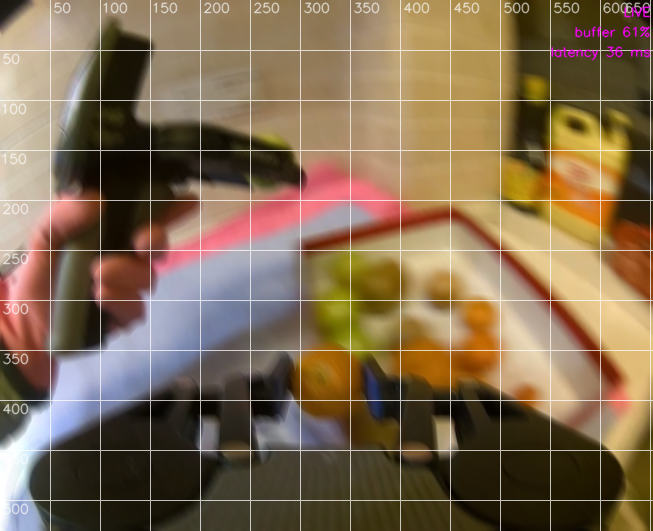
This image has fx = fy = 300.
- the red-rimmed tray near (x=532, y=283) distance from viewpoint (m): 0.251
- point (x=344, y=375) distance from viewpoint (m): 0.117
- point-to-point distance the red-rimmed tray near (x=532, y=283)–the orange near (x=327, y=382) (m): 0.244
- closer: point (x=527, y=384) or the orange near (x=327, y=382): orange near (x=327, y=382)
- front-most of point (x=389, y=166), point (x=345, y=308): point (x=345, y=308)
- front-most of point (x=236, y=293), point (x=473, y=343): point (x=473, y=343)
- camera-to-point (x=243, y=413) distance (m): 0.071
